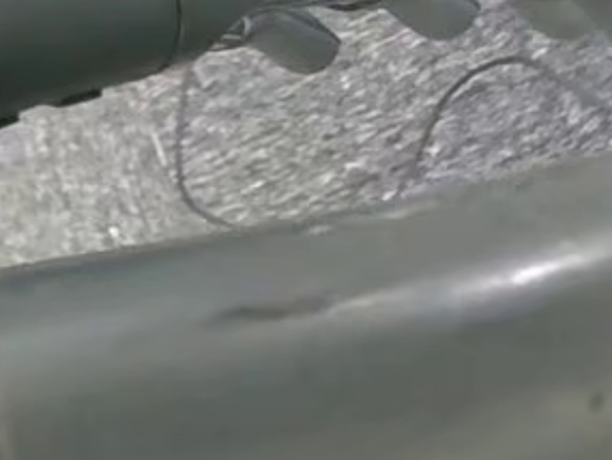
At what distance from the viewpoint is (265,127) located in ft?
2.096

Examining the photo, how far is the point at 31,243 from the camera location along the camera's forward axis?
74.3cm

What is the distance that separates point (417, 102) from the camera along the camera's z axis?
58.6cm

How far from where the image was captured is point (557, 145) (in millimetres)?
549

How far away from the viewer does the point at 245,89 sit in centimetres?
64.4

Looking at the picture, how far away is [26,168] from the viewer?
742 millimetres

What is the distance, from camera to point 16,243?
29.53 inches

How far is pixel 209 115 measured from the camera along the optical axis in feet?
2.161

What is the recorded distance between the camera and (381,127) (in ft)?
1.965
